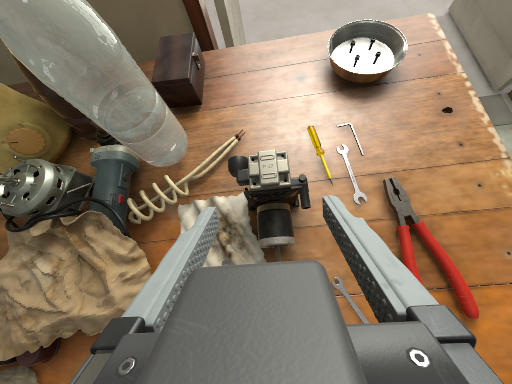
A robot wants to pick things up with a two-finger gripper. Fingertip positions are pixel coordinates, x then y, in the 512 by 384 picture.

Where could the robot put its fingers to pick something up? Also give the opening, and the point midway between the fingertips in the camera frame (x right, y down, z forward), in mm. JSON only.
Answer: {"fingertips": [[310, 157], [329, 151]], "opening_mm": 38, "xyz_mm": [121, -71, 406]}

